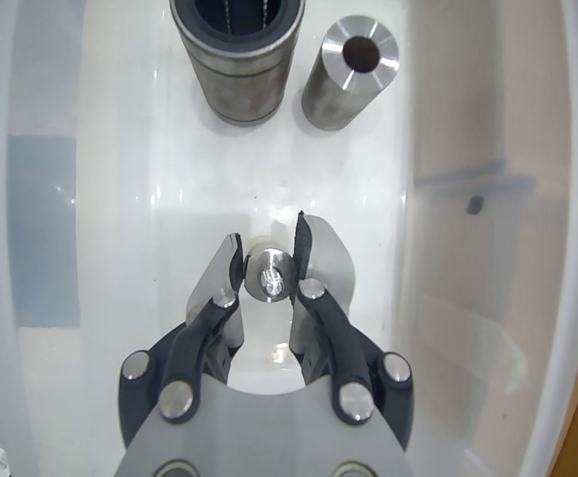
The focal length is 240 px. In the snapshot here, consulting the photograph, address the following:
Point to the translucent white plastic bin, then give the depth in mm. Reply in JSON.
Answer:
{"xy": [446, 191], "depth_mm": 139}

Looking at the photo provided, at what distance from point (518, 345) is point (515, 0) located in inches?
5.81

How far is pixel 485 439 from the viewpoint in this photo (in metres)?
0.11

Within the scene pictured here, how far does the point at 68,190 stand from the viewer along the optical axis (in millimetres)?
143

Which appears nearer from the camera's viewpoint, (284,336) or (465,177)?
(465,177)

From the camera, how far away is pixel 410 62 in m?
0.16

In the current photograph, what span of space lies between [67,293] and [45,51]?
161 mm

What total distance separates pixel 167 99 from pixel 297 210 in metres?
0.11

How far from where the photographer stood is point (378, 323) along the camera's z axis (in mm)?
181

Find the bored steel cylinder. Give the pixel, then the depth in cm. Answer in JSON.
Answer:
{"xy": [360, 54], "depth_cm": 11.5}

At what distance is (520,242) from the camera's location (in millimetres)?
98

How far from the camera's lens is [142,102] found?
0.14 meters

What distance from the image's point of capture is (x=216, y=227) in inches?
6.26

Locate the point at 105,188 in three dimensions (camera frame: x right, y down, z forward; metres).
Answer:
(-0.118, -0.032, 0.146)

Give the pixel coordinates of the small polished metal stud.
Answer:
(270,280)

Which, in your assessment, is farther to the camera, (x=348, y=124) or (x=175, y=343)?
(x=348, y=124)

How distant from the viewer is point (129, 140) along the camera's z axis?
0.476 feet

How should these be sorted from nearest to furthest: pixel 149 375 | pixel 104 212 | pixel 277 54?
pixel 149 375 → pixel 277 54 → pixel 104 212

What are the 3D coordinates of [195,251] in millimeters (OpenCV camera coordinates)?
(-64, 9, 159)

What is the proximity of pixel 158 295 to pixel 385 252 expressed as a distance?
0.16 metres
